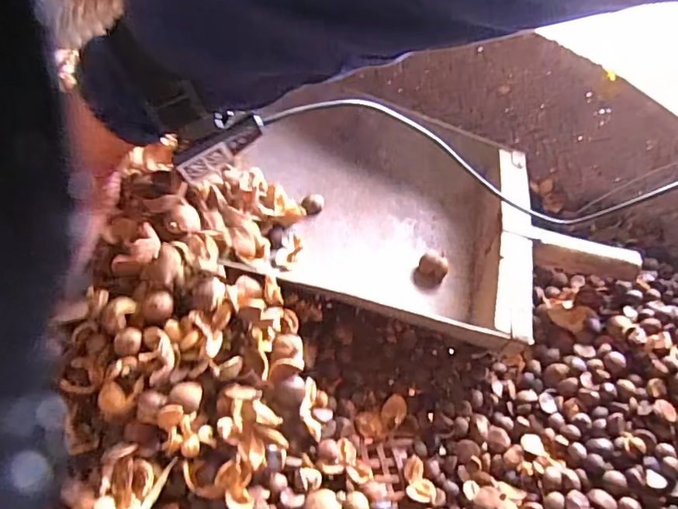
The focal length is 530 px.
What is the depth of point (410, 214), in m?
0.499
